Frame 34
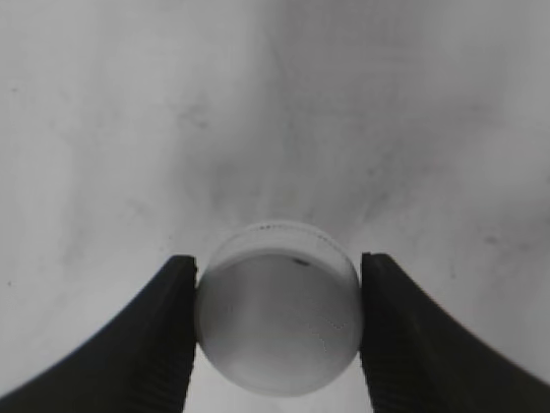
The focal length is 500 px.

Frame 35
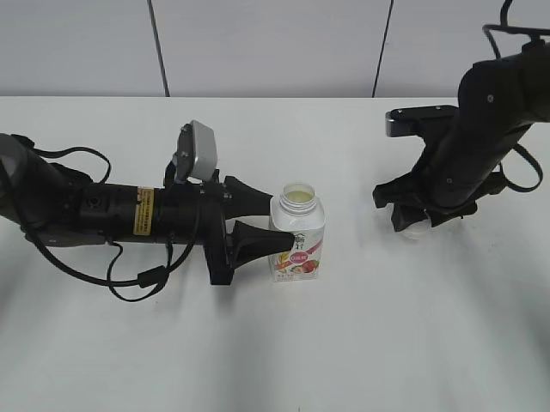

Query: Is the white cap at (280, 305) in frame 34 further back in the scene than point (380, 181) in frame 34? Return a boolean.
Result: false
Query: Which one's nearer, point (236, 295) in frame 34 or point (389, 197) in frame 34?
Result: point (236, 295) in frame 34
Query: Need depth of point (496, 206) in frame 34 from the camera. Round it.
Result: 14 cm
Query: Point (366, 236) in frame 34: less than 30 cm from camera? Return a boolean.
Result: true
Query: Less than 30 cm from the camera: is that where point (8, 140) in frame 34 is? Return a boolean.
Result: true
